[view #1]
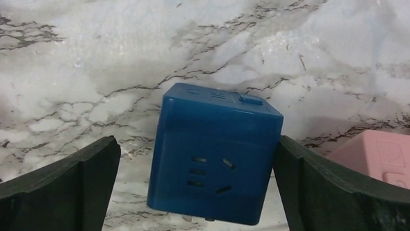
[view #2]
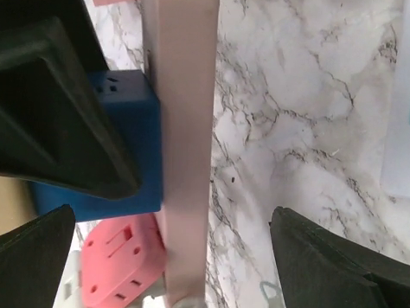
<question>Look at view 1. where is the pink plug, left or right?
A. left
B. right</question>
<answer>B. right</answer>
